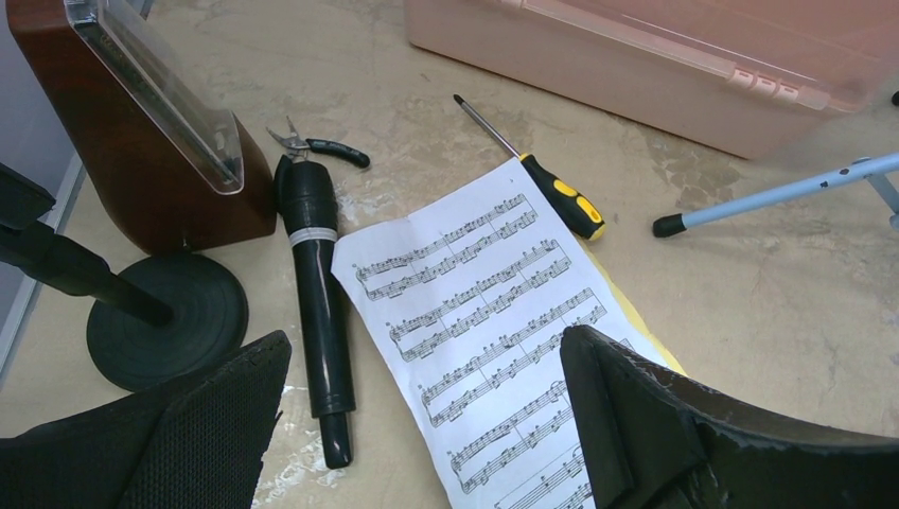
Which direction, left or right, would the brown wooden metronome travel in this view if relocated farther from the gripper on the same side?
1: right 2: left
2
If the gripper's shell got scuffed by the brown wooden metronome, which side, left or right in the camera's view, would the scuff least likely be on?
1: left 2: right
2
